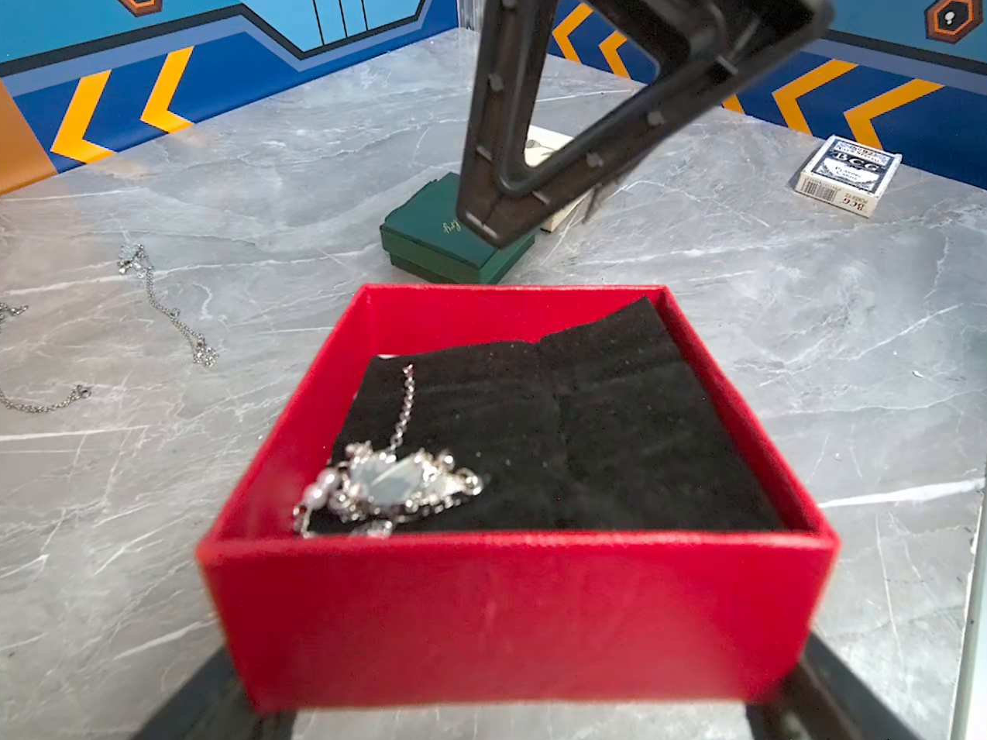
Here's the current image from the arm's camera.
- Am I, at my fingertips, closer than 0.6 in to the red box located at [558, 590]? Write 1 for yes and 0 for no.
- 0
